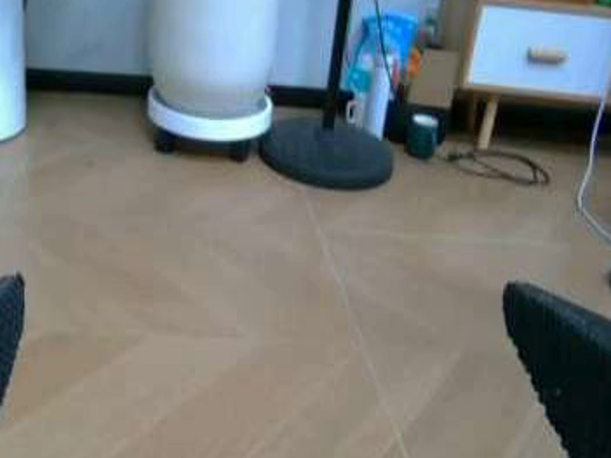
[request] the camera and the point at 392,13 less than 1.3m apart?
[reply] No.
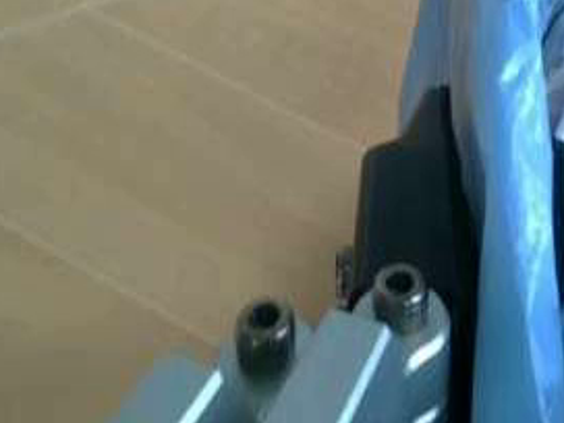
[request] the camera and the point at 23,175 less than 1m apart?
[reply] Yes.
